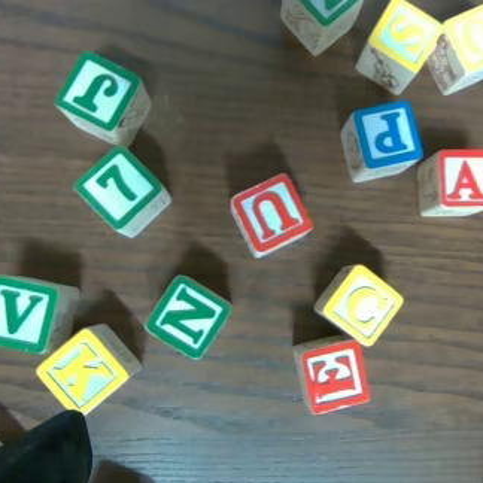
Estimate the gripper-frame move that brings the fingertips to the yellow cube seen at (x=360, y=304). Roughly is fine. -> 3 centimeters right, 5 centimeters down, 13 centimeters forward
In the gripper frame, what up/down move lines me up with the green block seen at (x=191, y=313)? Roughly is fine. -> 4 centimeters down
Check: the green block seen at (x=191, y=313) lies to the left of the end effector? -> yes
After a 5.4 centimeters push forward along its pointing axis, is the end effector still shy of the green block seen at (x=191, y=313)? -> yes
